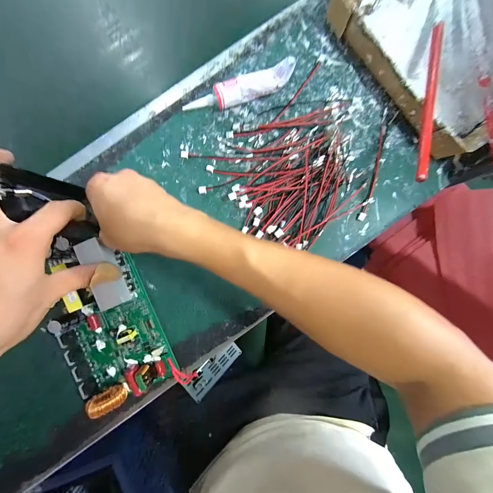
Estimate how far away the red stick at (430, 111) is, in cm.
27.5
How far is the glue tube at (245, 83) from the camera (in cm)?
29.6
